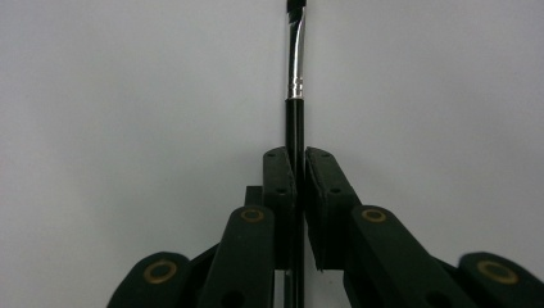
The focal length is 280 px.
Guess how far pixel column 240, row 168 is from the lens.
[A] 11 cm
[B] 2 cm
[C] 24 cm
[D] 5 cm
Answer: [A]
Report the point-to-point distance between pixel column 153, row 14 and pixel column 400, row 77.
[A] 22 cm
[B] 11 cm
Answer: [B]
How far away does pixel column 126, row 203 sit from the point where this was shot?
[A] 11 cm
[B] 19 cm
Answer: [A]
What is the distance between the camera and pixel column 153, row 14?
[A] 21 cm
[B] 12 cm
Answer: [B]
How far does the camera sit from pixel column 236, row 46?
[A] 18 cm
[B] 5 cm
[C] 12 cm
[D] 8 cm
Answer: [C]
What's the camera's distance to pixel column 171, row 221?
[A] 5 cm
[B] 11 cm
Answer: [B]
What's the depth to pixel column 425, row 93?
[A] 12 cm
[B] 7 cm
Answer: [A]
